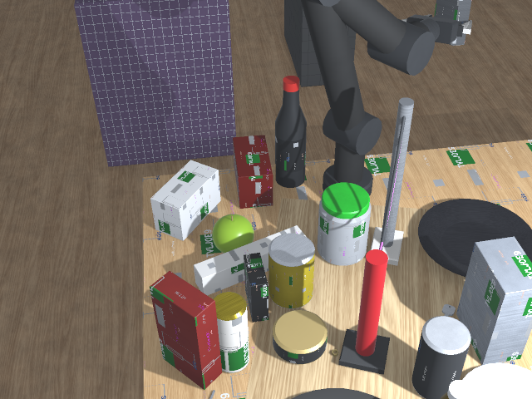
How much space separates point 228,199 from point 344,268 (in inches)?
11.14

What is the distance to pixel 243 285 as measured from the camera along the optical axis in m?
1.181

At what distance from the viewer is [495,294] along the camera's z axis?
97.0 centimetres

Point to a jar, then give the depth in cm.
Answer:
(343,224), 113.8 cm

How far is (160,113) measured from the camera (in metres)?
2.519

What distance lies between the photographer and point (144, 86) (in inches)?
95.86

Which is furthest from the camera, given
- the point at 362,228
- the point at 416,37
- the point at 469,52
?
the point at 469,52

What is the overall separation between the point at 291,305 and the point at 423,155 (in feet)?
1.662

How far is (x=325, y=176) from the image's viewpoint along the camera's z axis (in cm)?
134.3

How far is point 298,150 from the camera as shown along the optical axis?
1.314m

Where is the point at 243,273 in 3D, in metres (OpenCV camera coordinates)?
(-0.038, 0.126, 1.175)

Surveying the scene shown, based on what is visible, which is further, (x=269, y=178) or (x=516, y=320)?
(x=269, y=178)

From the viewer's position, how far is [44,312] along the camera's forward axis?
2.114m

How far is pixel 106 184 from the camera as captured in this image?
8.428 feet

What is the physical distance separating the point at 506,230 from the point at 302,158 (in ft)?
1.320

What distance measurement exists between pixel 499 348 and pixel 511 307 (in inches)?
3.80

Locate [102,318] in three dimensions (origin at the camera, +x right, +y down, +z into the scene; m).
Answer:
(-0.497, 0.363, 2.091)

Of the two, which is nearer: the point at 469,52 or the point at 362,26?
the point at 362,26
